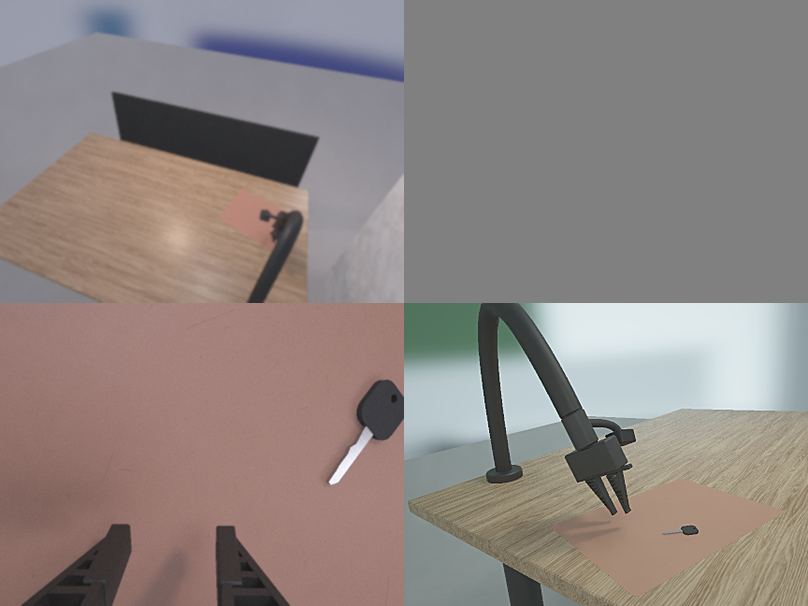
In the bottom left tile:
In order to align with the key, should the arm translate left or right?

right

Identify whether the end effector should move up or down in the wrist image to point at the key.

up

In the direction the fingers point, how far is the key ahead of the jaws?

5.4 centimeters

